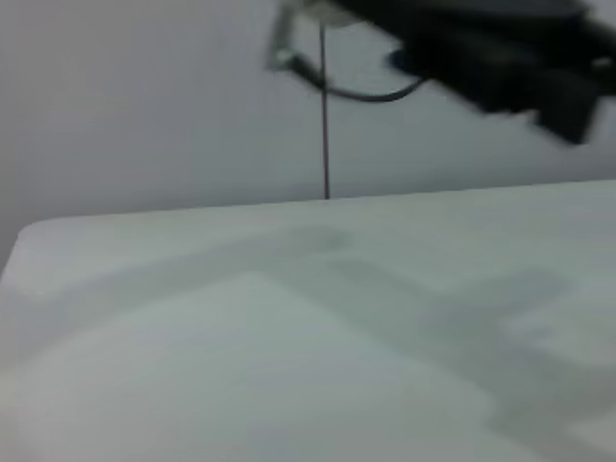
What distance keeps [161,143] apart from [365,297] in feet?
0.76

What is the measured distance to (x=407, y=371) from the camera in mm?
519

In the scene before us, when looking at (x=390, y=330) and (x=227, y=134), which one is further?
(x=227, y=134)

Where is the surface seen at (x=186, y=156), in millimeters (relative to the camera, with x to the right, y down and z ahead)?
(-85, -53, 775)

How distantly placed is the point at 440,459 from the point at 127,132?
402 millimetres

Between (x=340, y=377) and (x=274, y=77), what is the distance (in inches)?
12.29

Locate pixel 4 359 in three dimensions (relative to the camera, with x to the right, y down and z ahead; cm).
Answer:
(-14.8, 6.3, 53.8)

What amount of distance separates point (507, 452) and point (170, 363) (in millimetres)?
176

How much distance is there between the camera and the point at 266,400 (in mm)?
493

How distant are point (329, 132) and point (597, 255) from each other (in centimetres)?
22.2

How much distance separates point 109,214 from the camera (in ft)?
2.48

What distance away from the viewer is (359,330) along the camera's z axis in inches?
22.28

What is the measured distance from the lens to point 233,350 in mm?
544

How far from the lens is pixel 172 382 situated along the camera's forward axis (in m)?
0.51

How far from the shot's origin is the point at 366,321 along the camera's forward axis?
0.58 metres

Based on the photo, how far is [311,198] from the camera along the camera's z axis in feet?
2.63

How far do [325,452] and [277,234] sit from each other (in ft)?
0.93

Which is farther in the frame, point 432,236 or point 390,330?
point 432,236

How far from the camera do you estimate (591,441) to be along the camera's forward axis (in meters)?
0.45

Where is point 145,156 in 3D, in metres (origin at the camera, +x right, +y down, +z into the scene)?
(-0.113, -0.052, 0.770)
